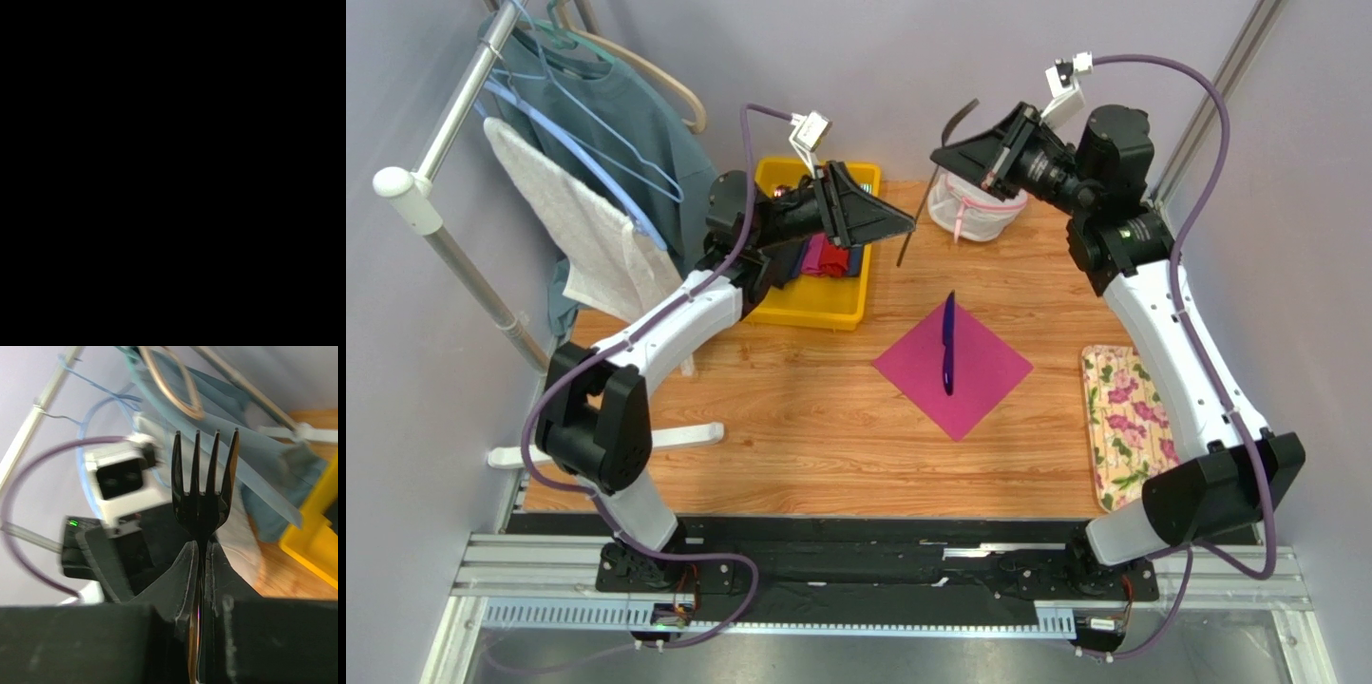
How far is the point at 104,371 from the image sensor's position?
0.77m

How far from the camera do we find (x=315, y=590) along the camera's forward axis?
0.55 meters

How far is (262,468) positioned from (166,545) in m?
0.39

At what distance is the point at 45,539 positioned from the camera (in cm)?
60.6

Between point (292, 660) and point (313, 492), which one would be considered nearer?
point (292, 660)

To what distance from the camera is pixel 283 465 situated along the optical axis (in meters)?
0.57

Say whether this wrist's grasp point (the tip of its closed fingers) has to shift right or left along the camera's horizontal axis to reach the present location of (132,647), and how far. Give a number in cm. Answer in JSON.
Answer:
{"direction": "left", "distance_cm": 2.0}

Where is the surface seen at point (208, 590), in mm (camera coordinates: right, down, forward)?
(12, 22, 89)

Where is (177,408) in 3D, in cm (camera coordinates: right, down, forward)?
(1.5, -18.6, 52.6)

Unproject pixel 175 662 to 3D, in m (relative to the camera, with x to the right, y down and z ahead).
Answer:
(0.001, 0.028, 0.057)

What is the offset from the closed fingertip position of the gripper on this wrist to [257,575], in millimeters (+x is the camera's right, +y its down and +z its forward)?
(190, 123, 535)

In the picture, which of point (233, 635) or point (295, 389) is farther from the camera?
point (295, 389)

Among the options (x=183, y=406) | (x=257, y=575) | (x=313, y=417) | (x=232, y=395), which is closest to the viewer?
(x=183, y=406)

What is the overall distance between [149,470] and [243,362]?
68.3 centimetres

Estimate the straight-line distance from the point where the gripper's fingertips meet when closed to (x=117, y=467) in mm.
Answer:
123

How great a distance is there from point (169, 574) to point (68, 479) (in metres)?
0.74

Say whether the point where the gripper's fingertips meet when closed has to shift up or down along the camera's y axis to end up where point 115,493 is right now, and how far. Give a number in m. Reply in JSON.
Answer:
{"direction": "up", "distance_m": 0.035}

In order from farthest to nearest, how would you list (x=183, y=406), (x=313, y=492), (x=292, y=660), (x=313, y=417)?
(x=313, y=417) → (x=313, y=492) → (x=183, y=406) → (x=292, y=660)

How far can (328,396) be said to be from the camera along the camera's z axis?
2.214 ft

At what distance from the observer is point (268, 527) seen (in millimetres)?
702

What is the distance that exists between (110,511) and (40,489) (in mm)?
578

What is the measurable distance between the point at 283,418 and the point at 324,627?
2.619 ft

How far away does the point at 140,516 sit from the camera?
0.26 m

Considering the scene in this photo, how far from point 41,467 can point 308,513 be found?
62.2 centimetres

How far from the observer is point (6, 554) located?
2.541ft

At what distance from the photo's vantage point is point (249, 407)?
1019 millimetres
